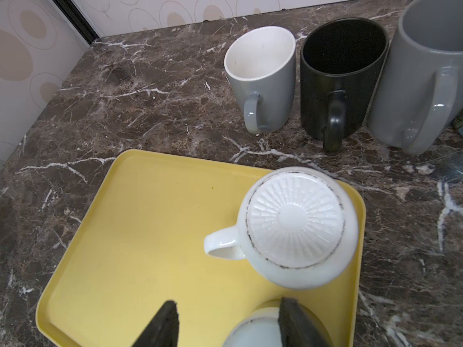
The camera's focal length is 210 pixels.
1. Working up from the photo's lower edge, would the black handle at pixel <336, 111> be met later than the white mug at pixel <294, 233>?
yes
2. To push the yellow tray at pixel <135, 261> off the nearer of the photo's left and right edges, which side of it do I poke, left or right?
right
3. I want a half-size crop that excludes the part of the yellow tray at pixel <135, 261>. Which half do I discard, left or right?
left
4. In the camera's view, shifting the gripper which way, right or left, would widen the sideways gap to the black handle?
left
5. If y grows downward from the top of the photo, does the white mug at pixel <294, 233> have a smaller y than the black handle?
no
